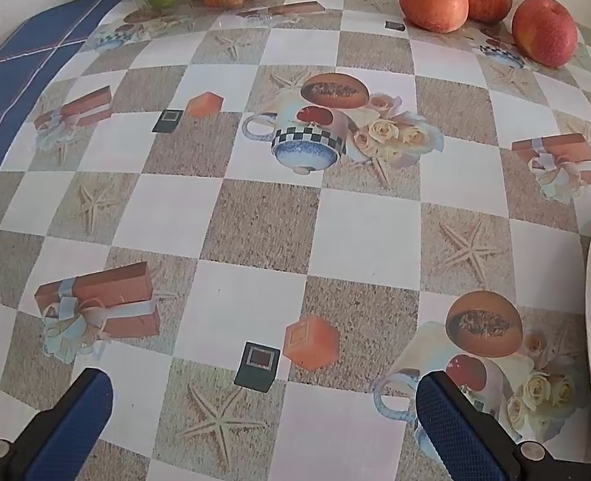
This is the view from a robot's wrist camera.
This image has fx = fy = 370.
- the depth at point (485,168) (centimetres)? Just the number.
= 22.9
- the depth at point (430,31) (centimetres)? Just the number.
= 30.2
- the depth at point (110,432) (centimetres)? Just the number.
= 16.4
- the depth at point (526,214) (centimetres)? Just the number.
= 21.3
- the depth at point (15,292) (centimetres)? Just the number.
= 20.4
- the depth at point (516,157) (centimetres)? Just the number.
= 23.0
